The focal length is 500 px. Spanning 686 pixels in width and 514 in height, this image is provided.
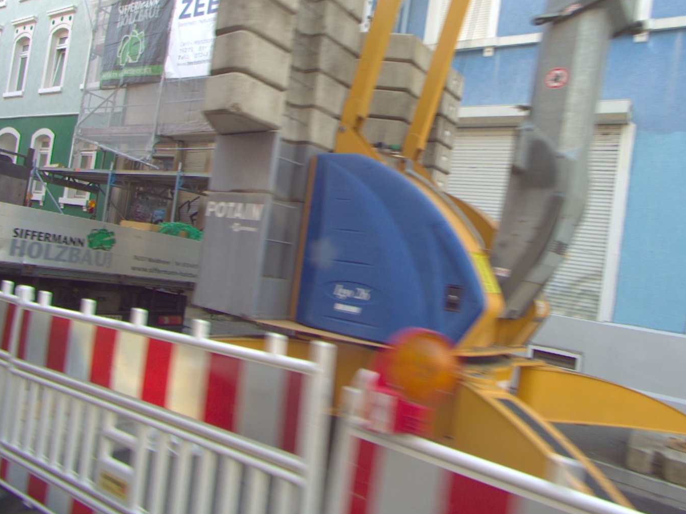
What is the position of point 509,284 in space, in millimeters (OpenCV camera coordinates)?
(1178, 185, 3473)

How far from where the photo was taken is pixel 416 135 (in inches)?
195

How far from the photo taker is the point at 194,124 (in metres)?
11.6

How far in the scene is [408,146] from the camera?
16.4 ft

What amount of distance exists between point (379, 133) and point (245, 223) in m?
1.87

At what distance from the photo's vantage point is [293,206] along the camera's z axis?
4088 mm

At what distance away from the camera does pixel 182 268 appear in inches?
249

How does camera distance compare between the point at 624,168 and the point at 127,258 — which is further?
the point at 624,168

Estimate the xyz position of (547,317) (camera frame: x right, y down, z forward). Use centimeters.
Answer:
(173, 49, 410)

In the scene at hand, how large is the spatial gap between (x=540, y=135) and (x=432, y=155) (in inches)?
87.2

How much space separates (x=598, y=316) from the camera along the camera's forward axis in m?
6.52

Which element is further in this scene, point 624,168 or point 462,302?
point 624,168

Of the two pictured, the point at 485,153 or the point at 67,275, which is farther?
the point at 485,153

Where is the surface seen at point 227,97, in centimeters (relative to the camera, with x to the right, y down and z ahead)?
(-79, -106, 354)

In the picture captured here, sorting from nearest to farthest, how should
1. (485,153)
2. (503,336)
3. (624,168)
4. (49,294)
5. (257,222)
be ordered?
(257,222) → (503,336) → (49,294) → (624,168) → (485,153)

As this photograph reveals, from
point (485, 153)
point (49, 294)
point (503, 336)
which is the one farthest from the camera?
point (485, 153)

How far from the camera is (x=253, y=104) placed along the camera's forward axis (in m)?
3.62

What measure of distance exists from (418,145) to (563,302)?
3432mm

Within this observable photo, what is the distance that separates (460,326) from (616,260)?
4.43 m

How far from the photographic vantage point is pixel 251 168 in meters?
3.96

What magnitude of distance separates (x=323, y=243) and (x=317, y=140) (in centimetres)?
93

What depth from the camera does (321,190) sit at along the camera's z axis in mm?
3861

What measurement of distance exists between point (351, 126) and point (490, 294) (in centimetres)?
187
